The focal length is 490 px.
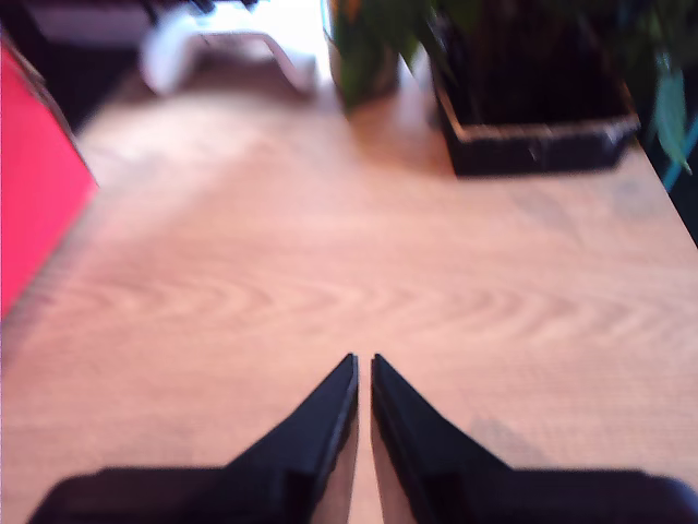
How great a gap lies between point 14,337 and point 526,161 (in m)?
0.344

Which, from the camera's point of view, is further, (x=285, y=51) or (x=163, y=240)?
(x=285, y=51)

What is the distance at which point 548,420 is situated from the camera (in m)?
0.245

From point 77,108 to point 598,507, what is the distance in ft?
1.649

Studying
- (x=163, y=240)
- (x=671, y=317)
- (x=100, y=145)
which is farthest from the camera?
(x=100, y=145)

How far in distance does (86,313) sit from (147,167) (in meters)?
0.136

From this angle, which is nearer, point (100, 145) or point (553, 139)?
point (553, 139)

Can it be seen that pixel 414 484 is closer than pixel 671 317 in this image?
Yes

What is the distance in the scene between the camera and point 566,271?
0.303 meters

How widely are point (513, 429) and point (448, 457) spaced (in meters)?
0.181

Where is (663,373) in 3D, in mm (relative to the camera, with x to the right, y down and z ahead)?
(159, 58, 257)

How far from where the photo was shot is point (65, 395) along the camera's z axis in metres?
0.269

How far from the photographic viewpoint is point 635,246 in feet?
1.025

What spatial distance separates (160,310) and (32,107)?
0.145 m

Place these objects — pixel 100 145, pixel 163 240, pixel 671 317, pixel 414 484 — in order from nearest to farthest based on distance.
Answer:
pixel 414 484, pixel 671 317, pixel 163 240, pixel 100 145

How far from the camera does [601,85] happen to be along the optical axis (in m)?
0.367

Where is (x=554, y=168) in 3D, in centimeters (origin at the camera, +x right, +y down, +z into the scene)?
(14.0, -6.6, 35.2)

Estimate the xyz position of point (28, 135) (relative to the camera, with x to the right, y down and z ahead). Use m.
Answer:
(-0.197, -0.076, 0.301)

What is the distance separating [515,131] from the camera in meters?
0.326

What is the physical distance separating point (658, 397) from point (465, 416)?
0.097 metres

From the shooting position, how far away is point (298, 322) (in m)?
0.290

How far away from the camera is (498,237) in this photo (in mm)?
323

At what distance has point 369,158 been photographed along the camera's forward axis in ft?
1.252
